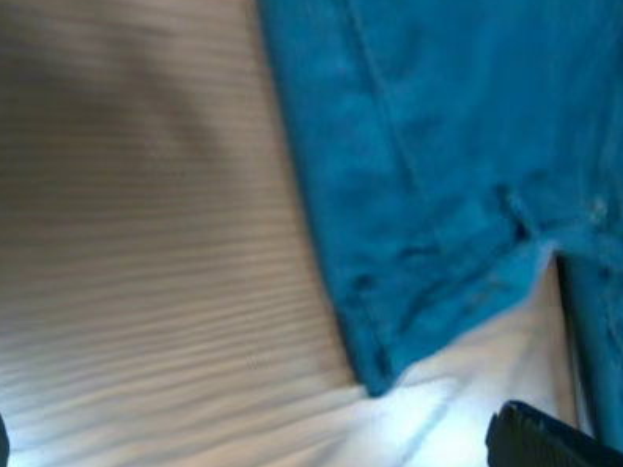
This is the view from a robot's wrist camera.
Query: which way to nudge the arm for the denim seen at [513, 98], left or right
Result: Right
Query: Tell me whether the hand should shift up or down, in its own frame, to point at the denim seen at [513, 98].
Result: Up
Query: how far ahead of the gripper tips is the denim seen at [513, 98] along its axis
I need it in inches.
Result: Roughly 8.6 inches
